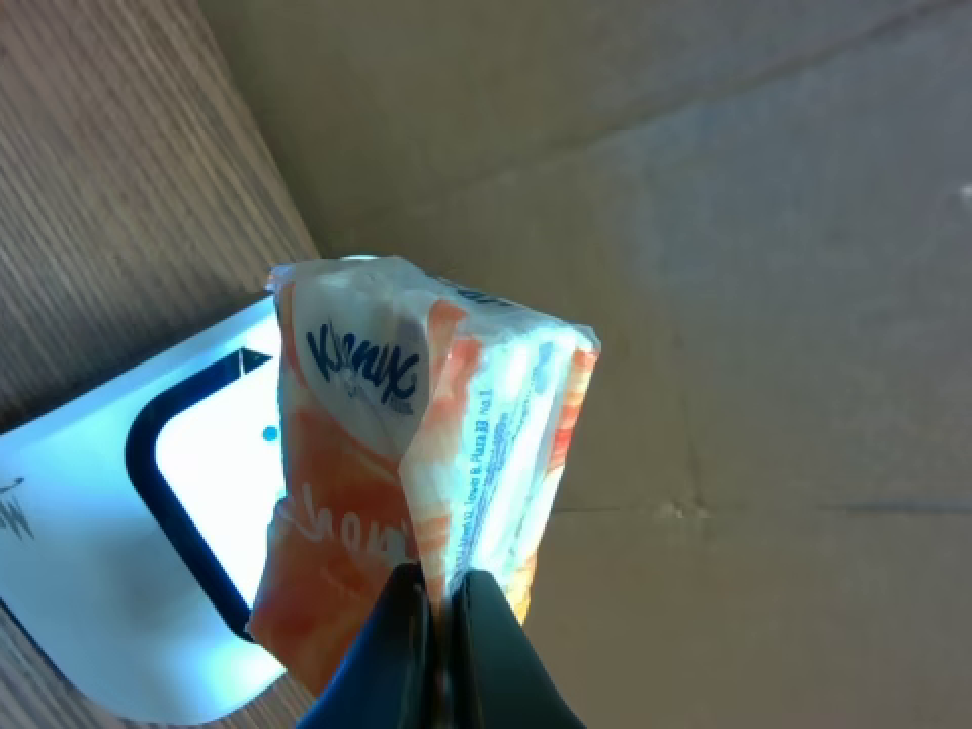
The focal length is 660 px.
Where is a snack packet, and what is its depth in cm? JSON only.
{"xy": [432, 383], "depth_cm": 8.9}
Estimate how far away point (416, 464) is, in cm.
9.1
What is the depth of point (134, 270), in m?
0.216
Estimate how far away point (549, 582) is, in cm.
31.9
